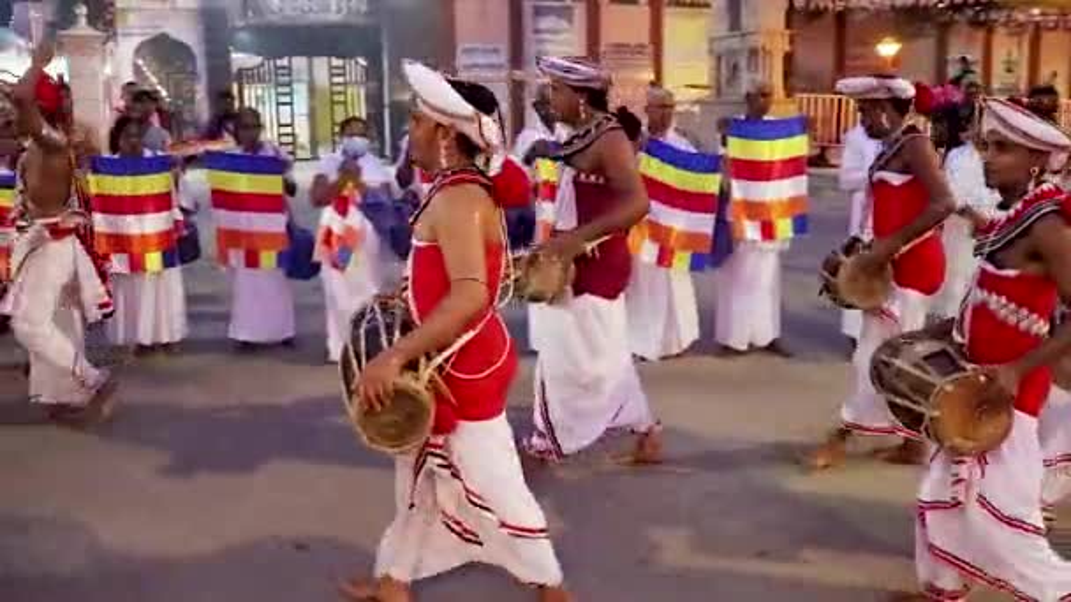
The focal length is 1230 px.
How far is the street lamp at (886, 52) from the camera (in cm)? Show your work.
Opposite edges: (889, 36), (888, 71)
Physical size ≈ 29.0 cm
Size in the image = √((889 - 888)² + (71 - 36)²) = 35 px
Distance = focal length · physical size / size in the image = 1230 · 29.0 / 35 = 1019.1 cm
